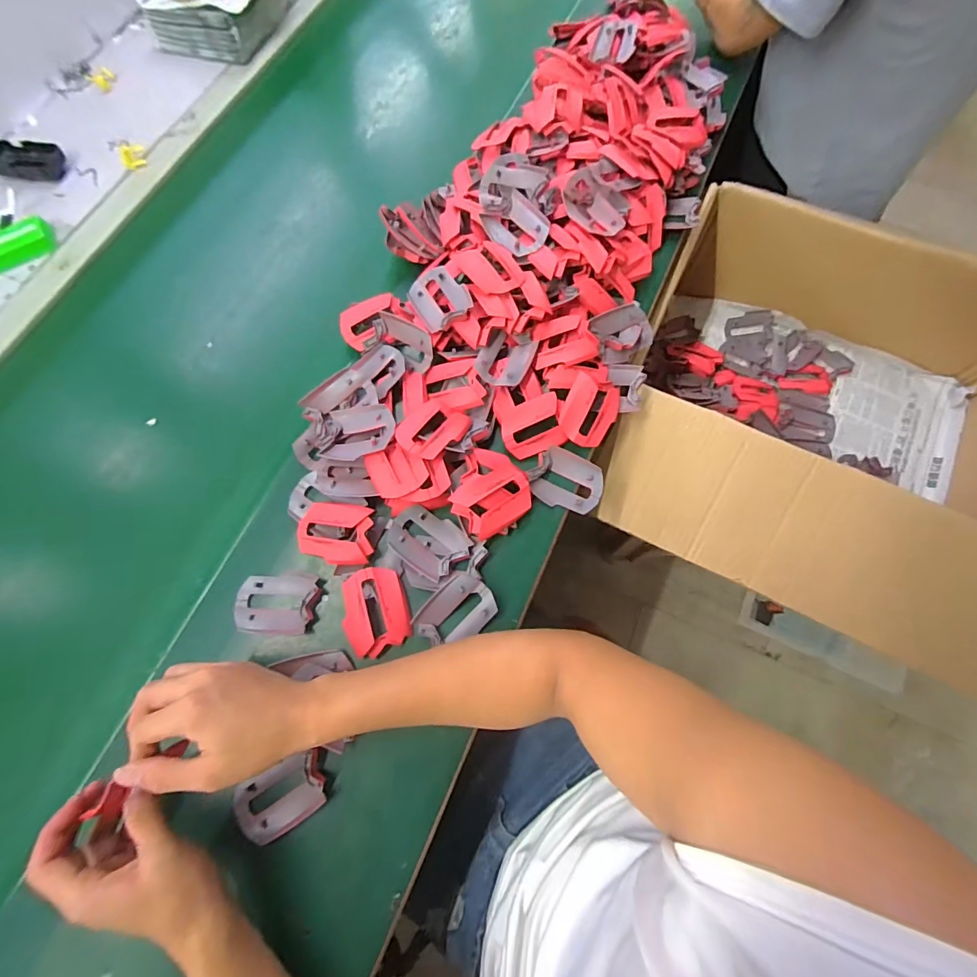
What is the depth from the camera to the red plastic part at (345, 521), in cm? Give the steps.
Edge pixels: (297, 526), (373, 526)
Actual span parallel to the image plane ≈ 7.9 cm
Span in pixels = 373 - 297 = 76 px
Focal length ≈ 450 px
Distance from the camera = focal length × actual span / span in pixels = 450 × 7.9 / 76 = 46.8 cm
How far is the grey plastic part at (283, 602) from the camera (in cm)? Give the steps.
Edge pixels: (234, 601), (320, 601)
Actual span parallel to the image plane ≈ 8.7 cm
Span in pixels = 320 - 234 = 86 px
Distance from the camera = focal length × actual span / span in pixels = 450 × 8.7 / 86 = 45.5 cm
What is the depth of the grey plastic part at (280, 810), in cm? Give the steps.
Edge pixels: (237, 826), (325, 776)
Actual span parallel to the image plane ≈ 9.0 cm
Span in pixels = √((325 - 237)² + (826 - 776)²) = 101 px
Distance from the camera = focal length × actual span / span in pixels = 450 × 9.0 / 101 = 40.1 cm
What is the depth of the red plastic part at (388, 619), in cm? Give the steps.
Edge pixels: (373, 567), (373, 659)
Actual span parallel to the image plane ≈ 9.1 cm
Span in pixels = 659 - 567 = 92 px
Distance from the camera = focal length × actual span / span in pixels = 450 × 9.1 / 92 = 44.5 cm
